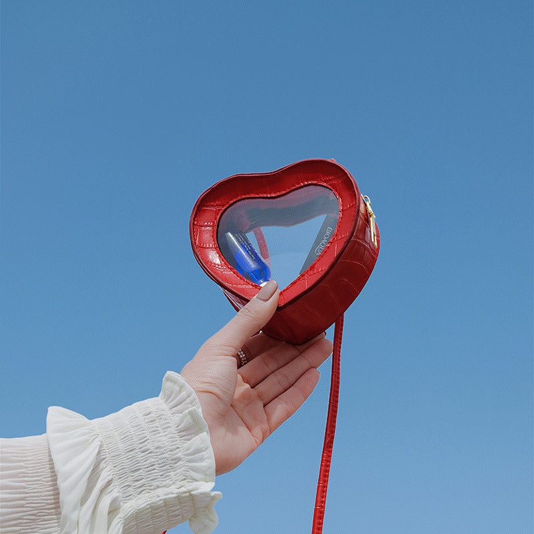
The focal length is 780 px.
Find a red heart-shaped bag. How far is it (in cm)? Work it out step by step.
Position in the image: (331, 257)
Edges: (208, 189), (363, 286)
Apparent size = sqrt((363 - 208)^2 + (286 - 189)^2) = 183 px
Actual size ≈ 13.6 cm
Depth = focal length * actual size / apparent size = 780 * 13.6 / 183 = 58.0 cm
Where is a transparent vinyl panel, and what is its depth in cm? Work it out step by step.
Position in the image: (278, 233)
Edges: (223, 255), (338, 208)
Apparent size = sqrt((338 - 223)^2 + (255 - 208)^2) = 124 px
Actual size ≈ 9.5 cm
Depth = focal length * actual size / apparent size = 780 * 9.5 / 124 = 59.8 cm
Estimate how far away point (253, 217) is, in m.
0.614
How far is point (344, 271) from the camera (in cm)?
56.0
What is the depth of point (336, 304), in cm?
57.7
